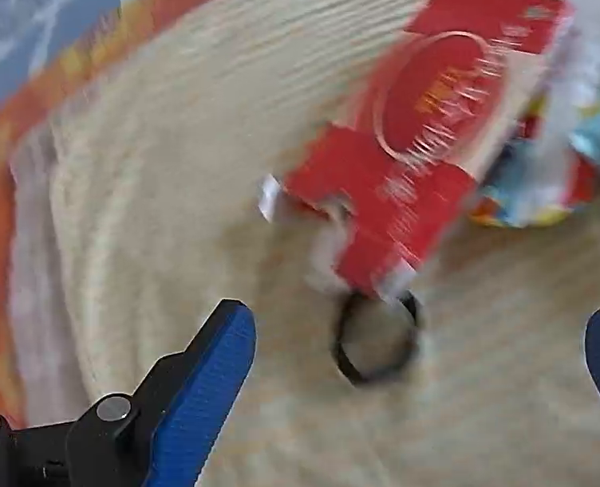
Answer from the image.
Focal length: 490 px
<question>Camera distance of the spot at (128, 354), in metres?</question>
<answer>0.234 metres.</answer>
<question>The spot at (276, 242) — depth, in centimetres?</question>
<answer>22.3 centimetres.</answer>
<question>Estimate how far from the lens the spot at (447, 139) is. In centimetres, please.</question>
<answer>17.2 centimetres.</answer>
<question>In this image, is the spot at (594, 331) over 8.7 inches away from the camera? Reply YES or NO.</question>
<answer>NO.</answer>
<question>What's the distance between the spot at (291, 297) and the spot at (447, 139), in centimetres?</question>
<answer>9.2 centimetres.</answer>
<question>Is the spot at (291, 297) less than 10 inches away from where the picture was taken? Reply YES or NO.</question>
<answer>YES.</answer>
